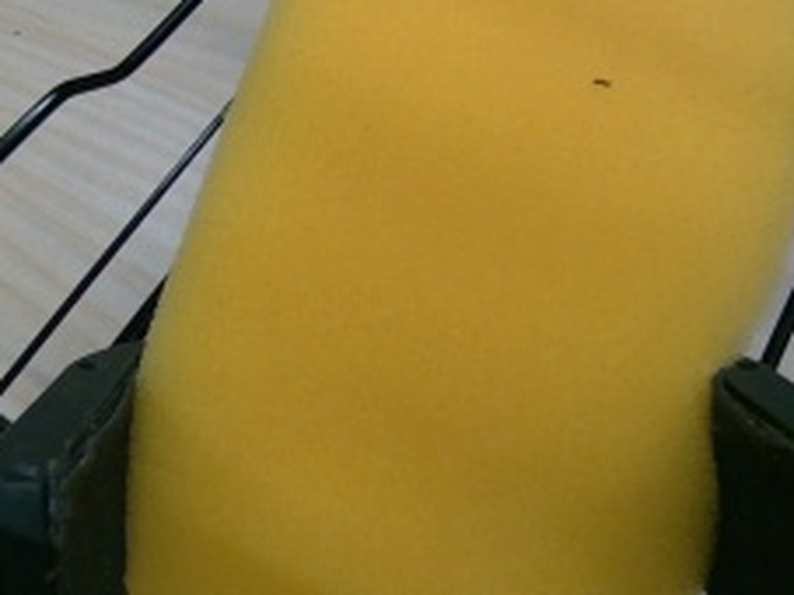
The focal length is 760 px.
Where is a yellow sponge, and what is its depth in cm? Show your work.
Position in the image: (480, 257)
Endpoints: (188, 245), (707, 376)
Apparent size = √((707 − 188)² + (376 − 245)²) = 535 px
Actual size ≈ 6.2 cm
Distance = focal length × actual size / apparent size = 760 × 6.2 / 535 = 8.8 cm
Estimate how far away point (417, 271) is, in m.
0.087
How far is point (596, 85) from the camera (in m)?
0.088
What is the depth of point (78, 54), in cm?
22.9
